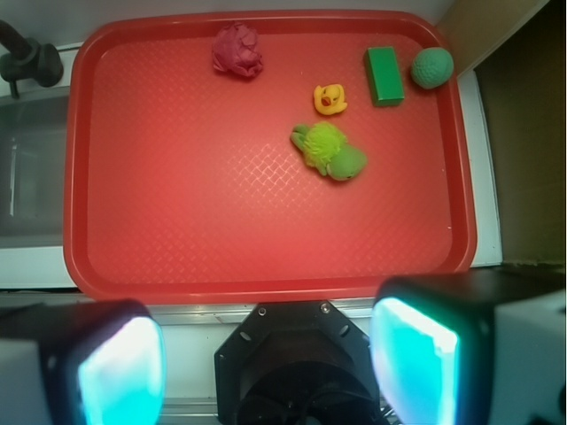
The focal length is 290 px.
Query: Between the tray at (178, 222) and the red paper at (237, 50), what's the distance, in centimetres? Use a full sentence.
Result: The tray at (178, 222) and the red paper at (237, 50) sit about 18.9 cm from each other.
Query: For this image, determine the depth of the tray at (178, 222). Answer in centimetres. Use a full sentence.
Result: The distance between the lens and the tray at (178, 222) is 29.8 cm.
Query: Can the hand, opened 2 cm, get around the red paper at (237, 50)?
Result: no
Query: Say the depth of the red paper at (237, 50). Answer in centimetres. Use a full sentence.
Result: The z-distance from the camera to the red paper at (237, 50) is 29.7 cm.
